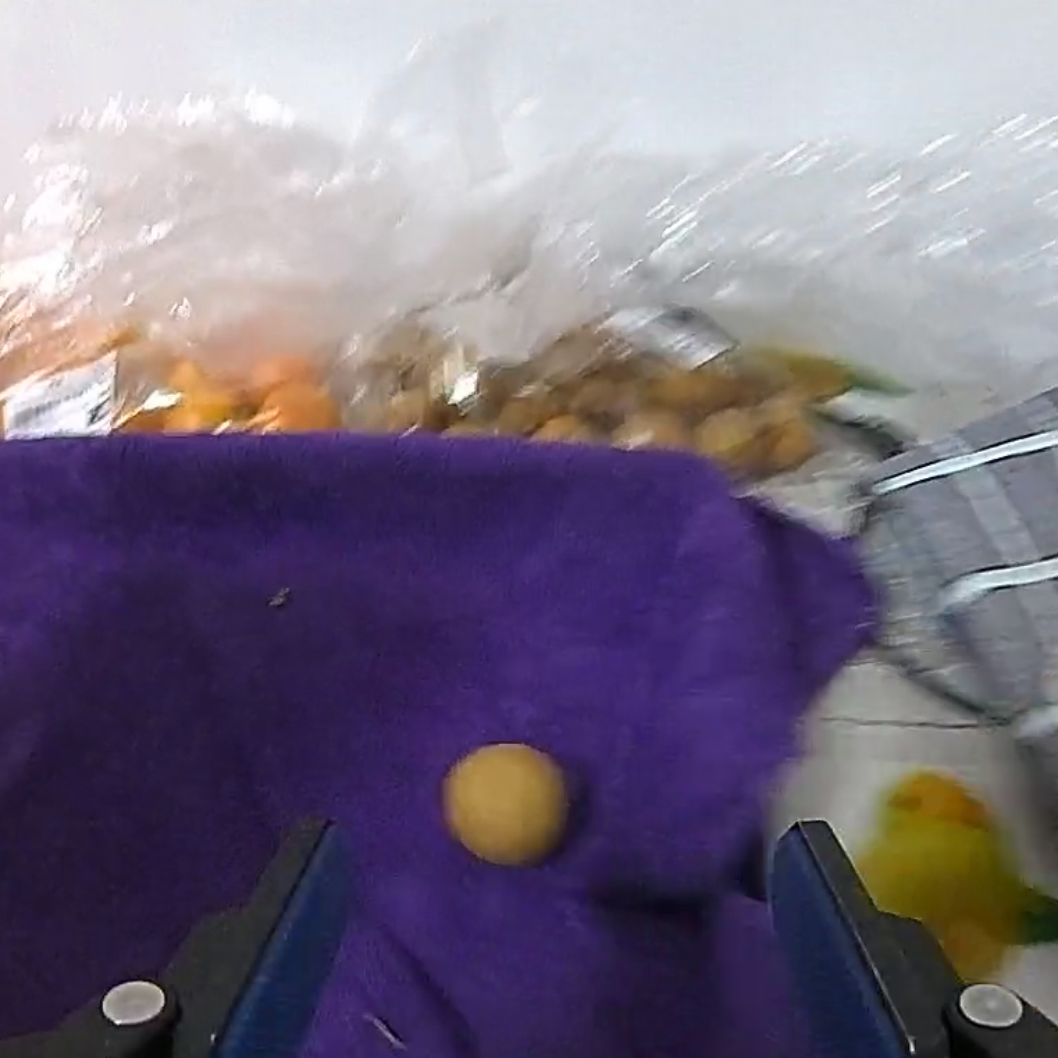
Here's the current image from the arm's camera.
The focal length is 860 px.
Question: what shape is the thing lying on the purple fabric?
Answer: It's round, like a small ball.

Question: How wide should I open the fingers to get around the small tan-yellow fruit at (503, 808)?
Answer: 2.8 cm

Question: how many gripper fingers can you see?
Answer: There are two gripper fingers in view.

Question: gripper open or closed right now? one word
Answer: Open

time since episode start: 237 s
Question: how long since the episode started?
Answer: 237 s

